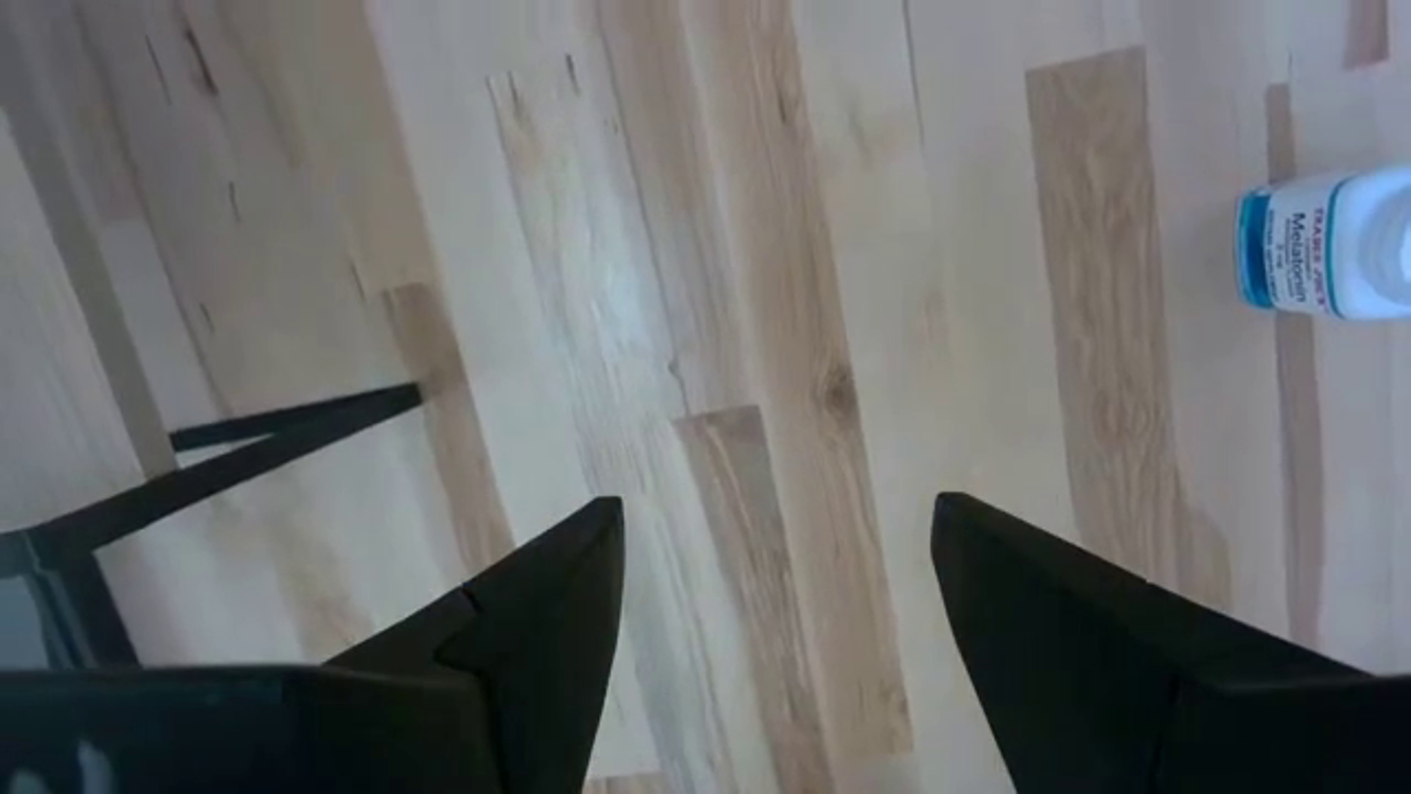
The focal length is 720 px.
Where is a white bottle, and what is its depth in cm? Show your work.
Pixel: (1326, 223)
Edges: (1323, 177), (1323, 314)
Span in the image = 314 − 177 = 137 px
True span ≈ 4.8 cm
Distance = focal length × true span / span in the image = 720 × 4.8 / 137 = 25.2 cm
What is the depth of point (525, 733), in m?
0.067
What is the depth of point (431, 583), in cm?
36.2
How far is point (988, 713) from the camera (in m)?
0.090
